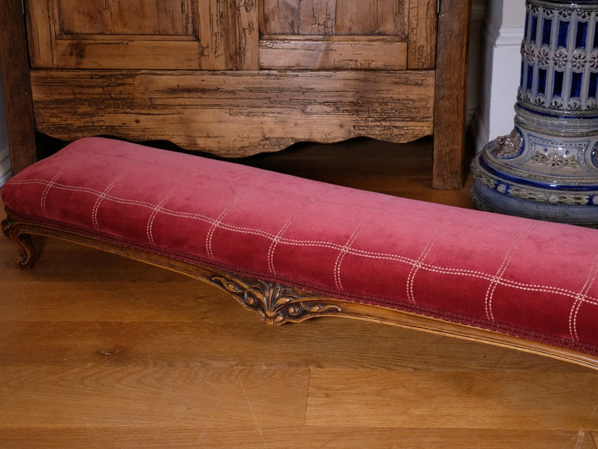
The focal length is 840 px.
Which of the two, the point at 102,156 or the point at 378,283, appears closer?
the point at 378,283

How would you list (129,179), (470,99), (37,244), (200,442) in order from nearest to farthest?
1. (200,442)
2. (129,179)
3. (37,244)
4. (470,99)

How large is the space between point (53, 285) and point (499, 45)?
4.95 feet

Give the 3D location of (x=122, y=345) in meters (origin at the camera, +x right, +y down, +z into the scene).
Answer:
(-0.37, 0.25, 1.77)

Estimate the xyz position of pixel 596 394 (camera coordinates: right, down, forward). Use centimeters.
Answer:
(56, 32, 157)

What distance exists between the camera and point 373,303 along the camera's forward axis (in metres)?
1.59

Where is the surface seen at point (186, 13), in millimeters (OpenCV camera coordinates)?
(-323, -608, 2427)

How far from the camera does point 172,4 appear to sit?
7.95 feet

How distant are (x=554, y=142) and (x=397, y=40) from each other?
0.53m

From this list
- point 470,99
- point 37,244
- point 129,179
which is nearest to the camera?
point 129,179

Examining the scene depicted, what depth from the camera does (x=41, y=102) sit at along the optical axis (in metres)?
2.56

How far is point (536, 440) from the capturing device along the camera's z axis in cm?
144

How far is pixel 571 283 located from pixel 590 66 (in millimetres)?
954

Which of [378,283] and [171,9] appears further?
[171,9]

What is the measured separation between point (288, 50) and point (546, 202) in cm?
85

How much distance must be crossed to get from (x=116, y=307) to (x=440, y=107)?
1.13 metres

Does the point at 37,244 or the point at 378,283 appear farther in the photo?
the point at 37,244

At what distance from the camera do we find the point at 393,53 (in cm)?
242

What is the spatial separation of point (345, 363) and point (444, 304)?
0.94 ft

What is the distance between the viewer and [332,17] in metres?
2.40

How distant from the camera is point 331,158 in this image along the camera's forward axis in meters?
2.88

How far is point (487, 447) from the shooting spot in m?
1.43

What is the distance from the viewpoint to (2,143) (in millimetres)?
2711
